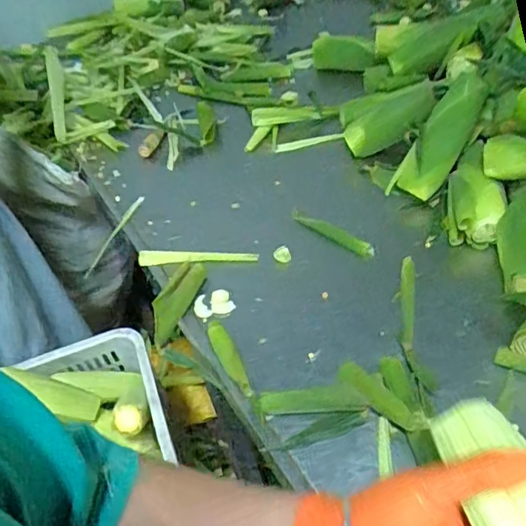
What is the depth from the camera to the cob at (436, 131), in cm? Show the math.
Edges: (480, 76), (409, 194)
Real span across the view ≈ 21.7 cm
Apparent span = √((480 − 409)² + (194 − 76)²) = 138 px
Focal length ≈ 540 px
Distance from the camera = focal length × real span / apparent span = 540 × 21.7 / 138 = 84.9 cm
